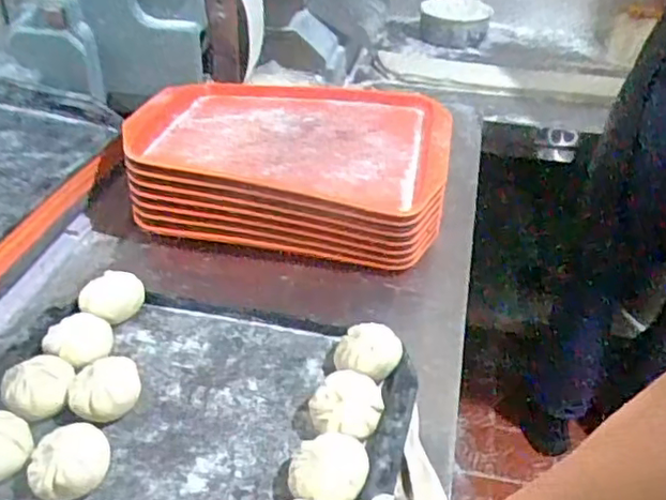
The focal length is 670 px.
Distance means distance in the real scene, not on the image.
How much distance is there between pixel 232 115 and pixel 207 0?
192mm

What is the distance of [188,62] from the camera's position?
1098 mm

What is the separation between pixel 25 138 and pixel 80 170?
123mm

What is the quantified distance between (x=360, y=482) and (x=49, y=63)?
0.818m

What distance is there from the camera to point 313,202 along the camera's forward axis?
0.820m

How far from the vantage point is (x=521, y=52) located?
157.2 centimetres

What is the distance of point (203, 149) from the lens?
0.890m

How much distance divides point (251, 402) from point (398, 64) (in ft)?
3.033

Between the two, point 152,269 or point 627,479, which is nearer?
point 627,479

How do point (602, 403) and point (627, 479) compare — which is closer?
point (627, 479)

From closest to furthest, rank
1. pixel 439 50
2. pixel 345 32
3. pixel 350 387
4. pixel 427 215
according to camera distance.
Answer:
pixel 350 387 → pixel 427 215 → pixel 345 32 → pixel 439 50

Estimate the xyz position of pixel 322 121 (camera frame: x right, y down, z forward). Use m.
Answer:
(-0.015, -0.187, 0.975)

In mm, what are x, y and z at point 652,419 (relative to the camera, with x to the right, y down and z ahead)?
(156, 83, 326)

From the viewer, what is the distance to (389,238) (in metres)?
0.843

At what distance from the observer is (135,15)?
1.040 metres

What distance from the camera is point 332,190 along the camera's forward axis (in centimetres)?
83.9

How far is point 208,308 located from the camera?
80.2 centimetres

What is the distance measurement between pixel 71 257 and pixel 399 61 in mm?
834

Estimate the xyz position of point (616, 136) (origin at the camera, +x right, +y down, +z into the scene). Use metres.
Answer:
(0.523, -0.210, 1.235)

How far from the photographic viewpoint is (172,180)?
83.2cm

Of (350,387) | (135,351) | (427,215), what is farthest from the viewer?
(427,215)

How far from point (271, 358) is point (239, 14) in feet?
2.043

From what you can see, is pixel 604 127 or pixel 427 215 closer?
pixel 427 215
